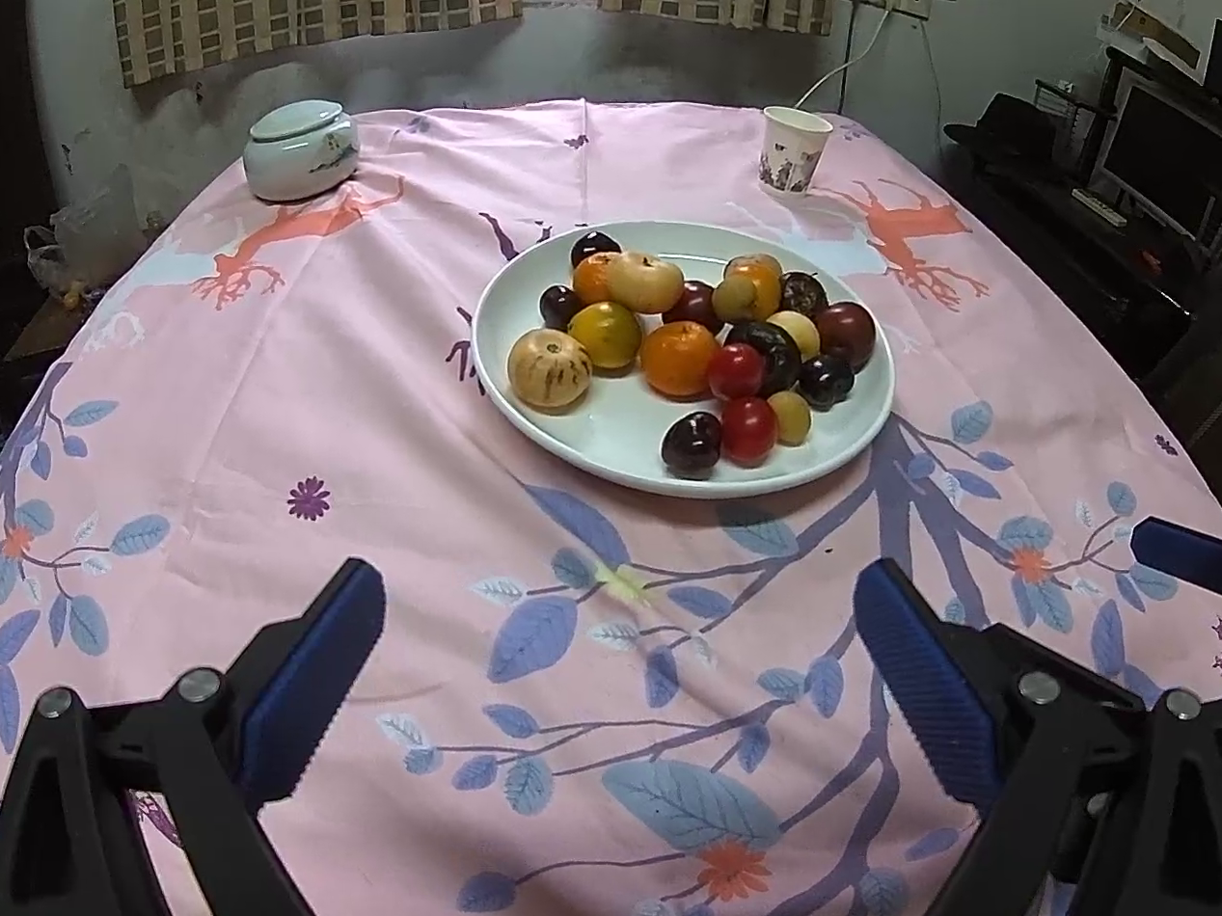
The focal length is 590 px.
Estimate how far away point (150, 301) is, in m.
0.40
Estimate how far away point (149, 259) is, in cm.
43.7
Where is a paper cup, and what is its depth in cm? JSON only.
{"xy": [792, 151], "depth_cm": 53.0}
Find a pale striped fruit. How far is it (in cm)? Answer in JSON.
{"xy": [549, 368], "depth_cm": 30.5}
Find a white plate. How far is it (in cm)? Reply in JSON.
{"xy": [850, 448], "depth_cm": 27.8}
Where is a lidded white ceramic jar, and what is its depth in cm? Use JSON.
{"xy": [300, 151], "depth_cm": 51.1}
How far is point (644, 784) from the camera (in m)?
0.19
